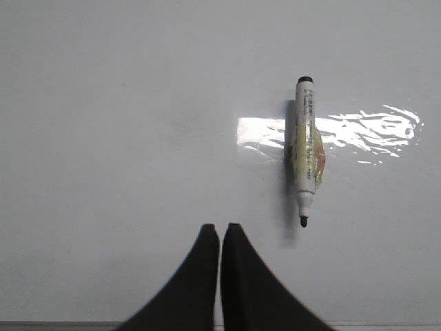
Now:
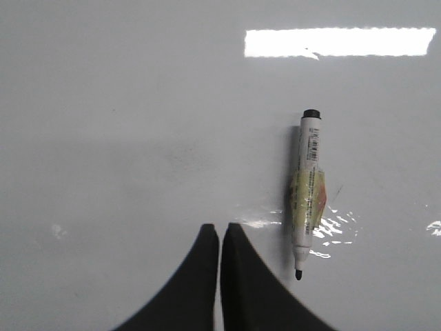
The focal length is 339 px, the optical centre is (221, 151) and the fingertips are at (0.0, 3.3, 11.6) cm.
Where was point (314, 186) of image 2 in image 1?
[313, 137]
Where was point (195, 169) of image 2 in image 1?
[198, 133]
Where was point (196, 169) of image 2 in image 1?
[199, 133]
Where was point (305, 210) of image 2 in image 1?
[306, 158]
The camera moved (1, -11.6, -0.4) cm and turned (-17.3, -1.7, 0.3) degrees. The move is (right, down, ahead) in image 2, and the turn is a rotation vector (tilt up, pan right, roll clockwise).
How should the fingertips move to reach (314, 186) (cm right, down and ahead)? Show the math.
In image 1: (313, 137)
Lens distortion: small
With the camera's turn undone = (313, 137) rotated by (17.3, 1.7, -0.3) degrees = (330, 29)
Parallax in y = 29 - 186 = -157 px
Pixels from centre = 29 - 151 = -122 px
Depth = (focal length * move down - pixels from centre * move ahead) / parallax = (339 * (-11.6) - (-122) * (-0.4)) / (-157) = (-3932.4 - 48.8) / (-157) = -3981.2 / (-157) = 25.4 cm
Right of the camera = (x - centre x) * depth / focal length = (314 - 221) * 25.4 / 339 = 7.0 cm
Down from the camera = (y - centre y) * depth / focal length = (186 - 151) * 25.4 / 339 = 2.6 cm
From the fingertips = (right, down, depth) - fingertips = (7.0, 2.6, 25.4) - (0.0, 3.3, 11.6) = (7.0, -0.7, 13.8) cm
Would the fingertips close on that exact spot? no
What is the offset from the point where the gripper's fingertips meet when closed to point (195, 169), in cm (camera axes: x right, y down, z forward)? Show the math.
In image 1: (198, 133)
Lens distortion: small
With the camera's turn undone = (198, 133) rotated by (17.3, 1.7, -0.3) degrees = (207, 26)
Parallax in y = 26 - 169 = -143 px
Pixels from centre = 26 - 151 = -125 px
Depth = (focal length * move down - pixels from centre * move ahead) / parallax = (339 * (-11.6) - (-125) * (-0.4)) / (-143) = (-3932.4 - 50) / (-143) = -3982.4 / (-143) = 27.8 cm
Right of the camera = (x - centre x) * depth / focal length = (195 - 221) * 27.8 / 339 = -2.1 cm
Down from the camera = (y - centre y) * depth / focal length = (169 - 151) * 27.8 / 339 = 1.5 cm
From the fingertips = (right, down, depth) - fingertips = (-2.1, 1.5, 27.8) - (0.0, 3.3, 11.6) = (-2.1, -1.8, 16.2) cm
Would the fingertips close on that exact spot? no
